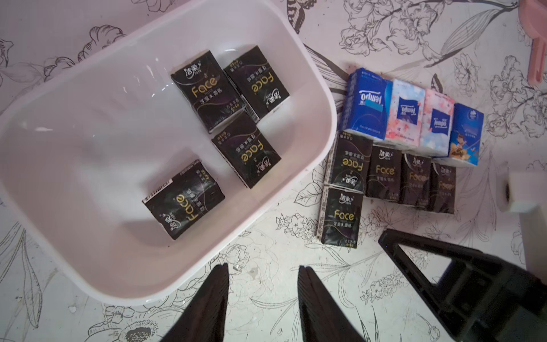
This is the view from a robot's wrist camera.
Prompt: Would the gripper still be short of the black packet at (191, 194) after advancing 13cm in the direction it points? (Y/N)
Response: N

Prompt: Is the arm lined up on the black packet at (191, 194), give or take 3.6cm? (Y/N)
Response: N

